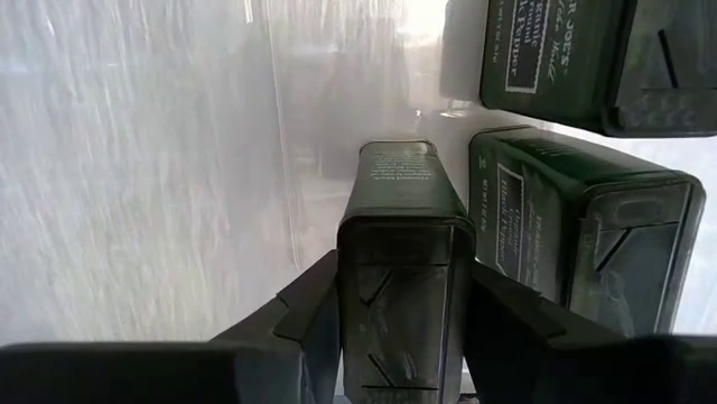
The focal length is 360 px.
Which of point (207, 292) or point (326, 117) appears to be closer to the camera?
point (326, 117)

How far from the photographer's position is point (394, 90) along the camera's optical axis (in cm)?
15.8

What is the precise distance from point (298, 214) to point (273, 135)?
0.040 meters

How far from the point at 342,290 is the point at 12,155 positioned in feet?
0.595

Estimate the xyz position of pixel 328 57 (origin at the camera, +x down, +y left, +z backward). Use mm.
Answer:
(-62, 13, -153)

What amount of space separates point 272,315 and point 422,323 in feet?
0.122

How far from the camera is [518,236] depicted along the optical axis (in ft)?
0.392

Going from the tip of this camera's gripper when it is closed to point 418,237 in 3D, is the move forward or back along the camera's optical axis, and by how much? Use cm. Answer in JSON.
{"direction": "back", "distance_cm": 2.9}

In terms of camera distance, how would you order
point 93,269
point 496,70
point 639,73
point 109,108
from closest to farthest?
point 639,73
point 496,70
point 109,108
point 93,269

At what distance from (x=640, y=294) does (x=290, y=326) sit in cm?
9.0

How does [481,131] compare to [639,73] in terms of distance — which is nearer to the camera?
[639,73]

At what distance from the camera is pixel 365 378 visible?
0.300ft

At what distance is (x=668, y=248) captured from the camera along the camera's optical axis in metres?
0.090

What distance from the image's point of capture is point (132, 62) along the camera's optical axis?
0.153 m

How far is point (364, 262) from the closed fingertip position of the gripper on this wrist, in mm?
29

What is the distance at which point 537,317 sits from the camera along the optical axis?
6.6cm

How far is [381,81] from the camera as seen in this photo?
157 millimetres

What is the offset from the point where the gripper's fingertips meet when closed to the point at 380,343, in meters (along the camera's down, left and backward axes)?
(0.016, 0.006, 0.021)

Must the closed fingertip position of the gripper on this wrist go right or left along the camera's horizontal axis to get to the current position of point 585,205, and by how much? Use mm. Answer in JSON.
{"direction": "right", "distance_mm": 43}

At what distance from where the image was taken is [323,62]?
0.154 meters

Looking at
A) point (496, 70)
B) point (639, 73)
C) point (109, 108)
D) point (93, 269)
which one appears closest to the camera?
point (639, 73)

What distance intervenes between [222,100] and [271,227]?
63mm

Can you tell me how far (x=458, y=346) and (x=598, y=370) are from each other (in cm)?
4.3

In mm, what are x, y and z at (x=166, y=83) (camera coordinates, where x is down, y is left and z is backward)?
(-52, 84, -156)

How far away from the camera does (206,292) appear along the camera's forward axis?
192mm

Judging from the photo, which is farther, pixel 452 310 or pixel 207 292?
pixel 207 292

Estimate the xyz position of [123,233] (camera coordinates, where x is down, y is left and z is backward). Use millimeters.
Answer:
(15, 118, -180)
